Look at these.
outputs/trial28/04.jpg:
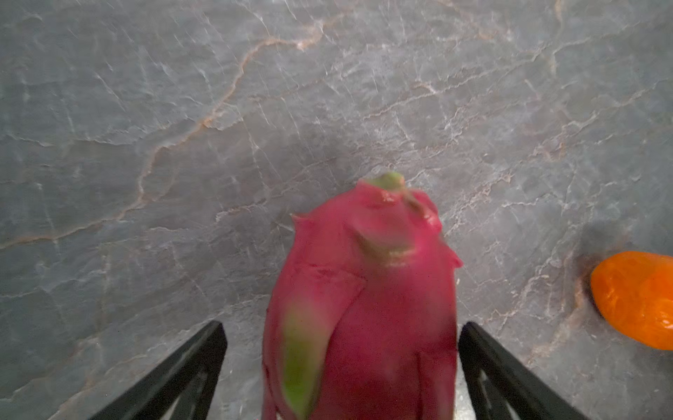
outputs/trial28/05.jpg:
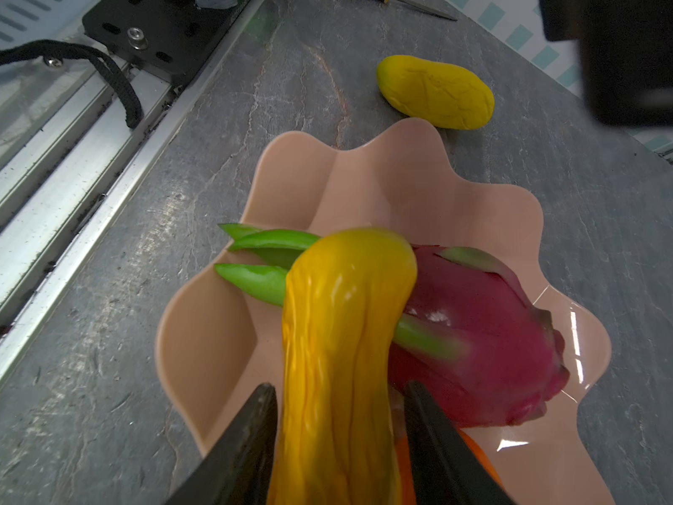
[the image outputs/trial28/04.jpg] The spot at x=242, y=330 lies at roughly one hundred forty-four millimetres from the camera.
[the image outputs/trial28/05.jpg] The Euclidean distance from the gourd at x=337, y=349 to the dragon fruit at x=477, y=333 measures seventy-four millimetres.
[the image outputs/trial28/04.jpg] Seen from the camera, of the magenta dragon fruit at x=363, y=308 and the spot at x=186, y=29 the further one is the spot at x=186, y=29.
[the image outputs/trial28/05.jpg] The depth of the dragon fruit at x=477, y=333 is one hundred twenty-four millimetres.
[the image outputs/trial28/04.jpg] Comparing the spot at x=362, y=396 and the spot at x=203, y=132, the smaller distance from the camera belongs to the spot at x=362, y=396.
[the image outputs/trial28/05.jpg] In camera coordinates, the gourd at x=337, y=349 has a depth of eighty-four millimetres.
